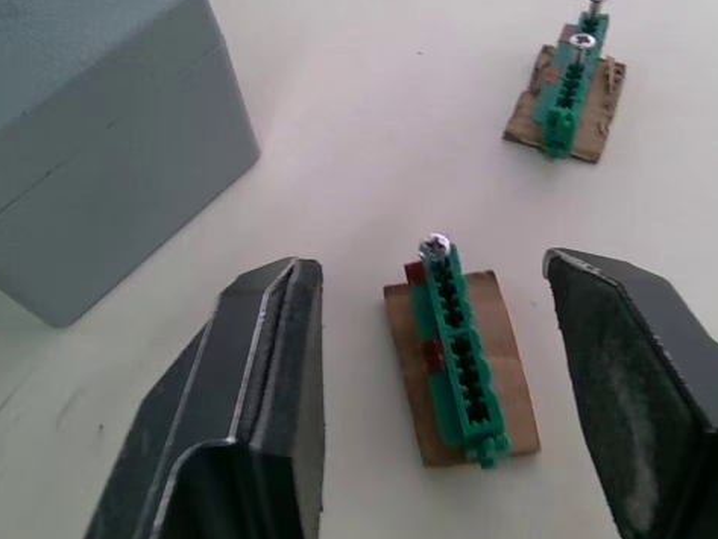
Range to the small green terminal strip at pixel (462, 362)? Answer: I'd say 121 millimeters.
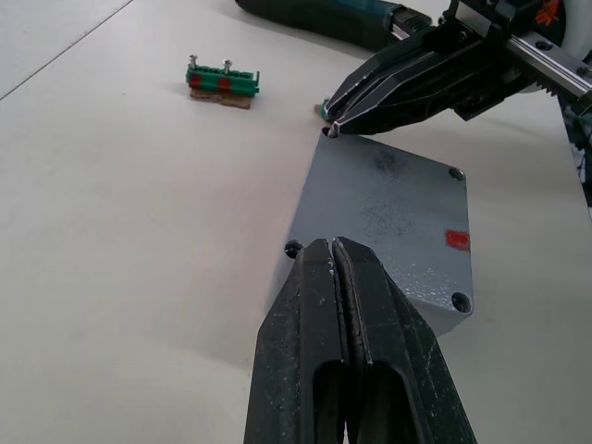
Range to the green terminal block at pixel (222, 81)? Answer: I'd say 242 millimeters.
